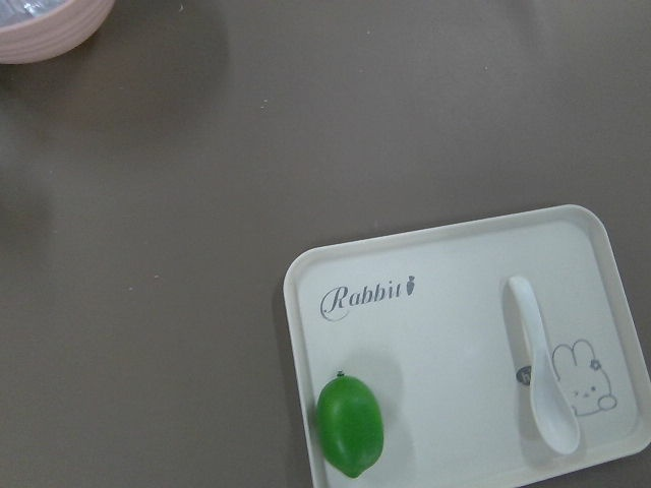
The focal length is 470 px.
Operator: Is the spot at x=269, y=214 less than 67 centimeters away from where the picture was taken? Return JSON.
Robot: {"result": true}
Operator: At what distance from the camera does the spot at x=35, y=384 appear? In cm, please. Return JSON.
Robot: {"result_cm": 36.5}
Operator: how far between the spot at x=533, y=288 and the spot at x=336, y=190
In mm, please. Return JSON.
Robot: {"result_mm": 202}
